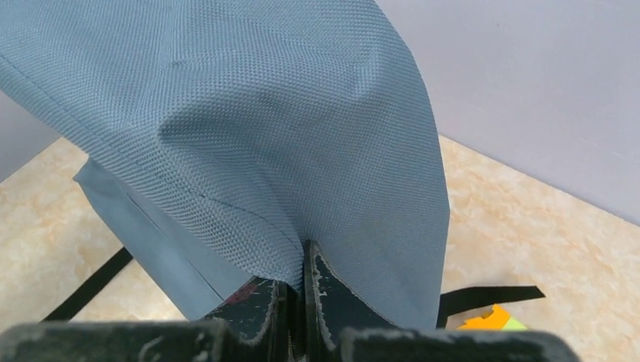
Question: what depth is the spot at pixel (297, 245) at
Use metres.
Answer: 0.119 metres

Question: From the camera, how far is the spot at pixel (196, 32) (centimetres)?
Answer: 12.6 centimetres

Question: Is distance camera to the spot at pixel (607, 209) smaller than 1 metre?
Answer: Yes

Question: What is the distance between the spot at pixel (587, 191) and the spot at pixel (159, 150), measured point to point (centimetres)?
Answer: 57.0 centimetres

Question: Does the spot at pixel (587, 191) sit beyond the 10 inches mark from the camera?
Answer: Yes

